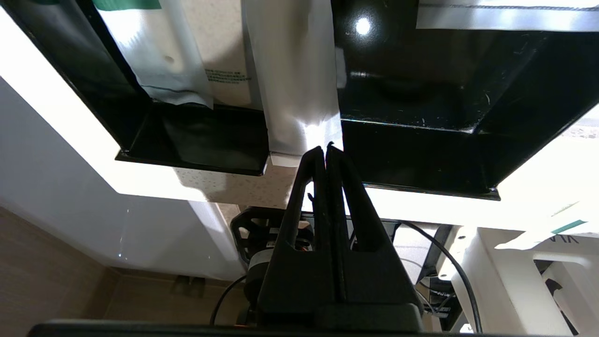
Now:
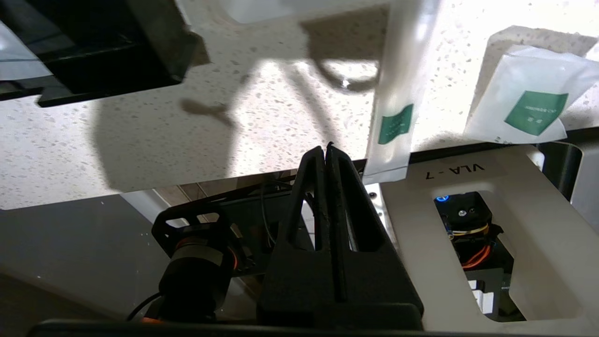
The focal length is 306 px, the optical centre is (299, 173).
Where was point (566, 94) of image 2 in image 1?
out of view
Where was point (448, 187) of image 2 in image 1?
[547, 254]
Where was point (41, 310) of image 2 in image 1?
[28, 241]
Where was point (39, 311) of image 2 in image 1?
[25, 242]
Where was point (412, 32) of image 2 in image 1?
out of view
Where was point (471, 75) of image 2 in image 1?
out of view
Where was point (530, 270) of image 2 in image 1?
out of view
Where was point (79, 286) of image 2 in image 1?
[71, 224]
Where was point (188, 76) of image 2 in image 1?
hidden
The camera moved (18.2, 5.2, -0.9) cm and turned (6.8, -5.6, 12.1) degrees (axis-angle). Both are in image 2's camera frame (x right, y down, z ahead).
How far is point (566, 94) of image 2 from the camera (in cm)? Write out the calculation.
In image 1: out of view, so can't triangulate
Estimated depth ≈ 18.5 cm
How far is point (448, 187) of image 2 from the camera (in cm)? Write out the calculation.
In image 1: (547, 254)
Lens distortion: small
Without the rotation = (547, 254) rotated by (-6.8, 5.6, -12.1) degrees = (628, 239)
Shift in x = 628 - 448 = 180 px
Pixels from centre = 628 - 299 = 329 px
Depth = (focal length × move right - pixels from centre × move ahead) / shift = (306 × 18.2 - 329 × (-0.9)) / 180 = (5569.2 - (-296.1)) / 180 = 5865.3 / 180 = 32.6 cm
